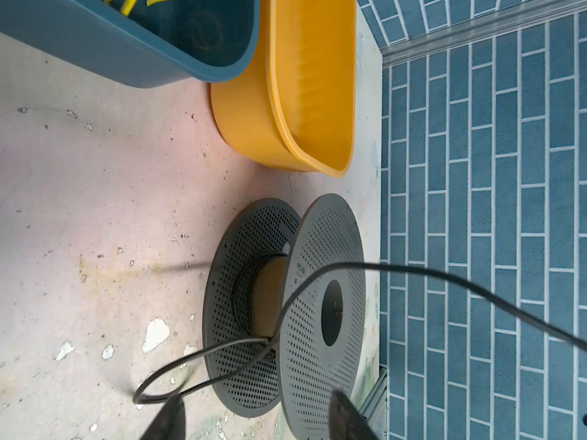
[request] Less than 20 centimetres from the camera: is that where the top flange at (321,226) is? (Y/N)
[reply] N
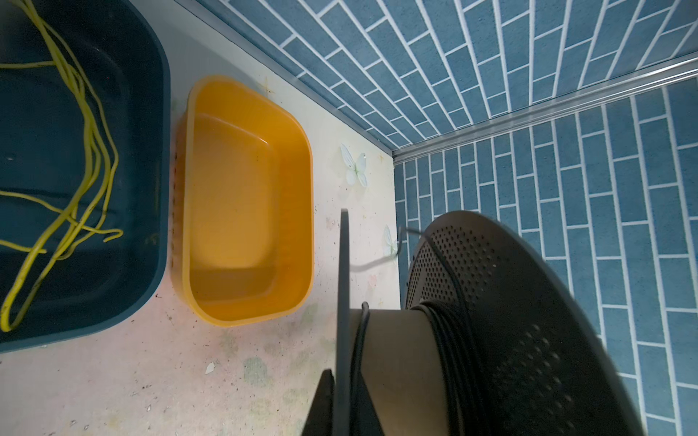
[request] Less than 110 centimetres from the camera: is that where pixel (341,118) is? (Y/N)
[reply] Y
